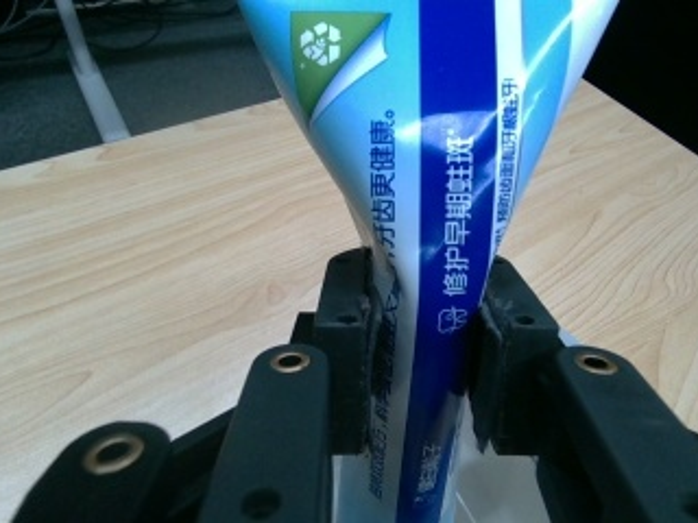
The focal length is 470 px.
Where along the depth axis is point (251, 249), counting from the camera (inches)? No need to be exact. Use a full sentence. The range from the camera to point (251, 249) is 12 inches.
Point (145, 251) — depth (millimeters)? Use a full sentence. In this image, the depth of point (145, 251) is roughly 294 millimeters.
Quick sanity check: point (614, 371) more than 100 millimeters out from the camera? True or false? false
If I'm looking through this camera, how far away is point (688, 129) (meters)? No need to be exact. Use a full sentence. Point (688, 129) sits 0.53 meters from the camera.
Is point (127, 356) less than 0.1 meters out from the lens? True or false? false
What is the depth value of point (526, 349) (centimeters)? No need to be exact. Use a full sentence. From where the picture was taken, point (526, 349) is about 7 centimeters away.
